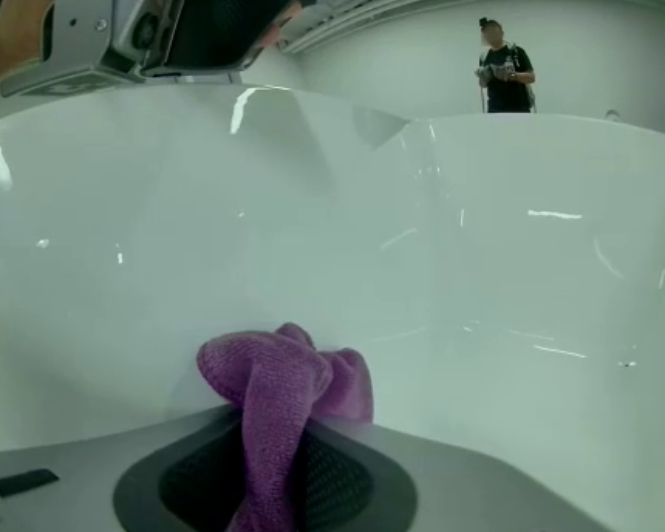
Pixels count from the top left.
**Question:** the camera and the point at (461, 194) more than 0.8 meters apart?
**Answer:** No

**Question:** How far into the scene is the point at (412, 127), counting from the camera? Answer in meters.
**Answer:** 0.515

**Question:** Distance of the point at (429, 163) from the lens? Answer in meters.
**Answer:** 0.519

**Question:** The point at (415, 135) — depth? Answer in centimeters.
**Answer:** 51.4

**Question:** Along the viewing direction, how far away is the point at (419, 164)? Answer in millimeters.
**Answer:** 500

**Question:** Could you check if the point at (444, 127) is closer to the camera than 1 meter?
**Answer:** Yes

